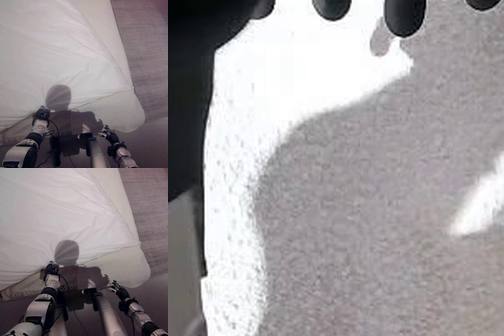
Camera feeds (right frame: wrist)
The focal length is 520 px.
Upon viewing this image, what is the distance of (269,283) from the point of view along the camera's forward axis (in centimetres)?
33.8

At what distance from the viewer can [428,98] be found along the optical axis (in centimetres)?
36.6

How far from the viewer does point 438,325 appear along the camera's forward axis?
390 millimetres

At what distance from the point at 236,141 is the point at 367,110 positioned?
9.1 cm

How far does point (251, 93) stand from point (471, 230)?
0.629ft

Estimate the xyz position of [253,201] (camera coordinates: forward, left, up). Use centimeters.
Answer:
(33.1, 5.2, -2.1)

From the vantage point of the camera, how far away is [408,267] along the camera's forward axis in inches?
14.78

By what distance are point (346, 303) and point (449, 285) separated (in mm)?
84

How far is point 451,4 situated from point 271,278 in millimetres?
227

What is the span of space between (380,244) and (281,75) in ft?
0.441

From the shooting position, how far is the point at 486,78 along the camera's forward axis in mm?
379

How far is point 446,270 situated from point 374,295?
60mm

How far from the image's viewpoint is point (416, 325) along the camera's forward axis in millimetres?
383

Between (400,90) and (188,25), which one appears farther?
(400,90)

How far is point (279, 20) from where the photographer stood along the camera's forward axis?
32.9 cm

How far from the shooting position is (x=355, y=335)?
1.194 ft

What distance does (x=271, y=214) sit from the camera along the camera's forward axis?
13.21 inches

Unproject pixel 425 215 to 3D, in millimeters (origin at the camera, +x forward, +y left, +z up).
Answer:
(376, -64, -34)

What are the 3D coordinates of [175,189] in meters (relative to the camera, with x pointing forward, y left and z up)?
(0.078, 0.024, -0.003)
